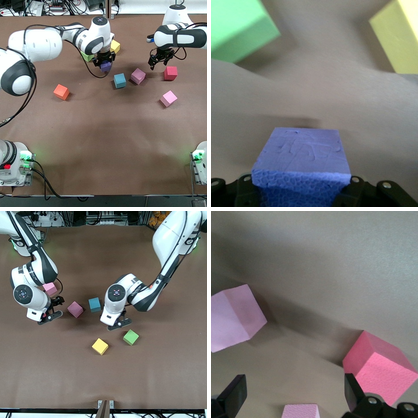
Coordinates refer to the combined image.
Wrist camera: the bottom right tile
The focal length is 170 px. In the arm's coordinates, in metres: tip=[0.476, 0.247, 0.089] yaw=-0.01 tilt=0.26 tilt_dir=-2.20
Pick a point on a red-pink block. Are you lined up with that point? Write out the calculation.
Red-pink block: pixel (381, 368)
Spot straight below the gripper: (308, 335)
Offset right in the image ≈ 0.090 m
Offset up in the image ≈ -0.006 m
Image right, in the arm's axes = (cos(yaw), sin(yaw)) = (cos(-0.01), sin(-0.01)) = (1.000, -0.010)
Image up, in the arm's axes = (-sin(yaw), cos(yaw)) = (0.010, 1.000)
Move = offset right × image right + offset up × image up = 0.090 × (1.000, -0.010) + (-0.006) × (0.010, 1.000) = (0.090, -0.007) m
Target = tip + move = (0.476, 0.247) + (0.090, -0.007) = (0.566, 0.240) m
Distance to move = √(0.090² + (-0.007)²) = 0.090 m
Lined up (within 0.02 m)? 0.090 ≥ 0.02, so no
